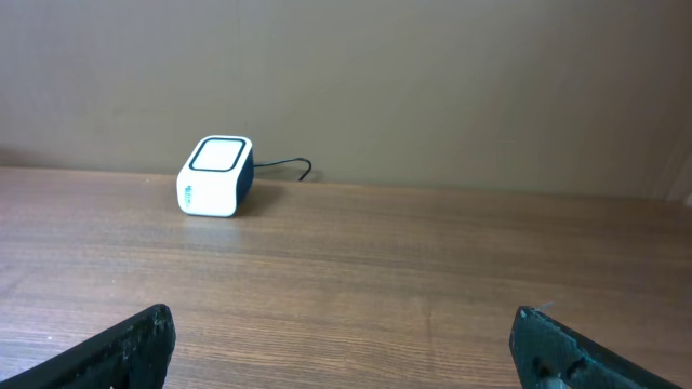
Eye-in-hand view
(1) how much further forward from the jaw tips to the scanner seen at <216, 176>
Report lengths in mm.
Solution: 393
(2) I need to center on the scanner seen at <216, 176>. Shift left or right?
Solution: left
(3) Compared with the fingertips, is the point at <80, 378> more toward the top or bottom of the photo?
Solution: bottom
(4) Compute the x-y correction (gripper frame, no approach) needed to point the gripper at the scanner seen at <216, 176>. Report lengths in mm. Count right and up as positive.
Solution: (-183, -116)
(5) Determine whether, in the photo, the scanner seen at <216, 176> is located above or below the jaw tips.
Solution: above
